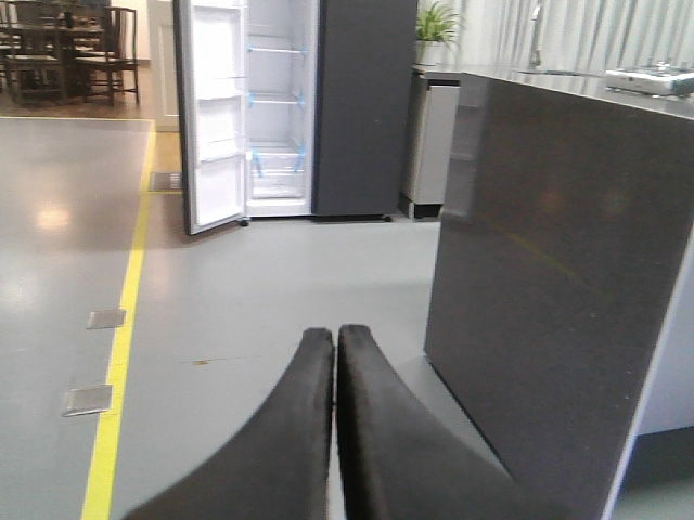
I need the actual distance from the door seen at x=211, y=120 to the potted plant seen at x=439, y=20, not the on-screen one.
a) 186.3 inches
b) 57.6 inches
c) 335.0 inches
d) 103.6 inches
b)

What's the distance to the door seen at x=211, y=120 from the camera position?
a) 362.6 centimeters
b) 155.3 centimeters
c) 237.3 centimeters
c)

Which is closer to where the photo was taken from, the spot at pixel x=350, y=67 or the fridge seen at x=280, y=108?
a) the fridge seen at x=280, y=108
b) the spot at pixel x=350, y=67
b)

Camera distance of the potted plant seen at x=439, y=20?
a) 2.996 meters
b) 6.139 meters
a)

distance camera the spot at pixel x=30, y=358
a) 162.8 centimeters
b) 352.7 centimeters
a)

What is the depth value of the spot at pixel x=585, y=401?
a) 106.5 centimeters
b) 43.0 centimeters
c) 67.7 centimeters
a)

